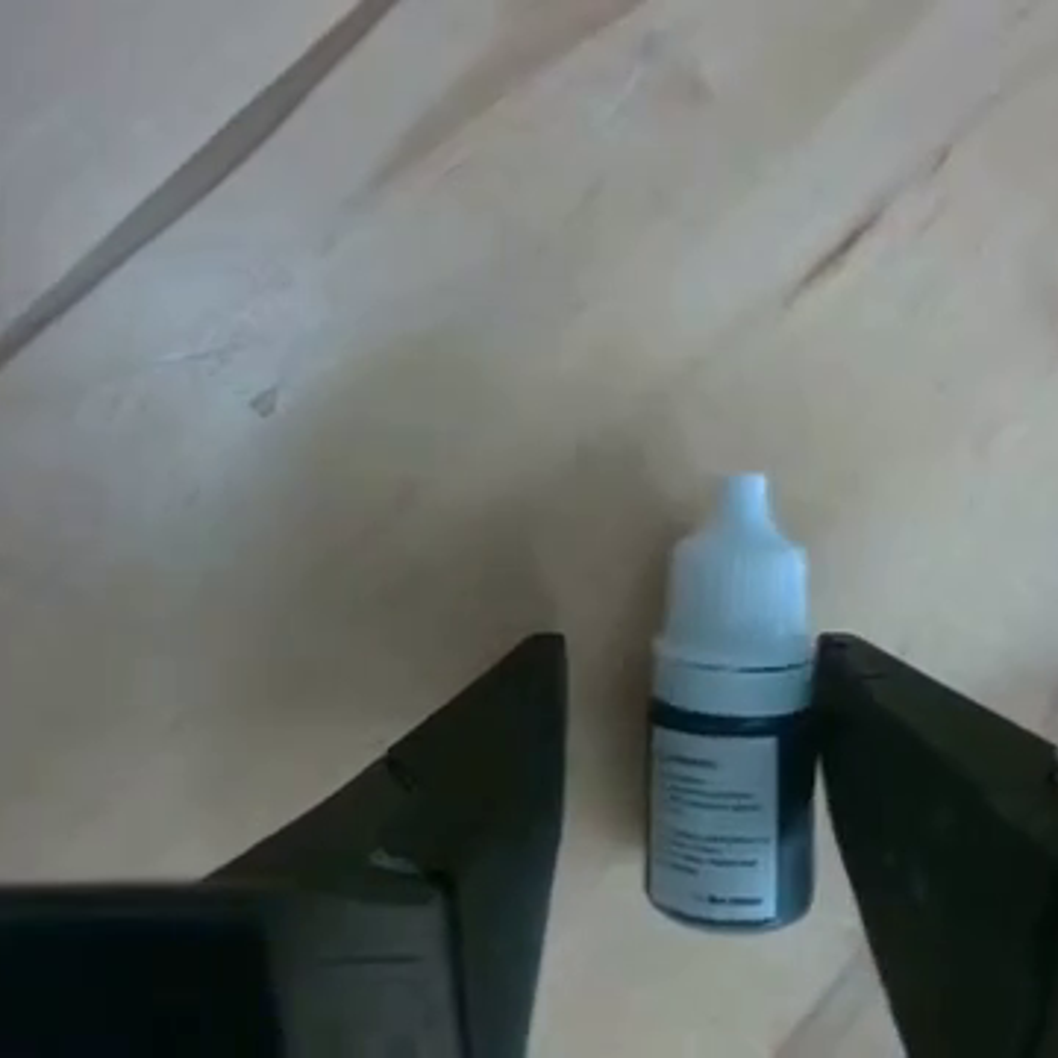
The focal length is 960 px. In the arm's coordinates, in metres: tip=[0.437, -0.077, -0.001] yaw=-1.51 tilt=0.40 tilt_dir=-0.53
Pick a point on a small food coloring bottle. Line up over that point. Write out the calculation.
Small food coloring bottle: at (733, 745)
Where the gripper would land: (711, 688)
Gap right in the image: about -0.002 m
Gap up in the image: about -0.004 m
Image right, in the arm's axes = (cos(yaw), sin(yaw)) = (cos(-1.51), sin(-1.51)) = (0.061, -0.998)
Image up, in the arm's axes = (-sin(yaw), cos(yaw)) = (0.998, 0.061)
Move = gap right * image right + gap up * image up = -0.002 * (0.061, -0.998) + (-0.004) * (0.998, 0.061) = (-0.004, 0.002) m
New position = tip + move = (0.437, -0.077) + (-0.004, 0.002) = (0.433, -0.075) m
Length of the move = sqrt((-0.004)^2 + 0.002^2) = 0.004 m
Lined up already (within 0.02 m)? 0.004 < 0.02, so yes
